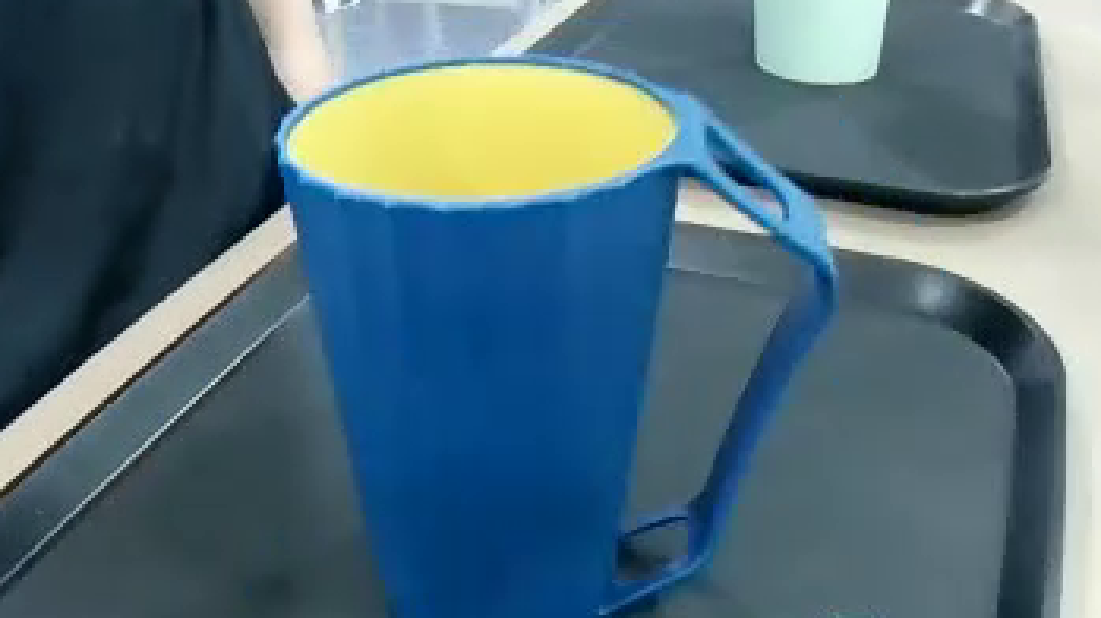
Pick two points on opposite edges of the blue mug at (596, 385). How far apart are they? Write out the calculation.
Actual span ~ 12.7 cm
Edges: (518, 61), (648, 598)
Span in the image = sqrt((648 - 518)**2 + (598 - 61)**2) = 553 px
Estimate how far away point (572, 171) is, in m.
0.24
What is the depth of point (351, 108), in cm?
23.8
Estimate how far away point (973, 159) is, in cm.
47.6
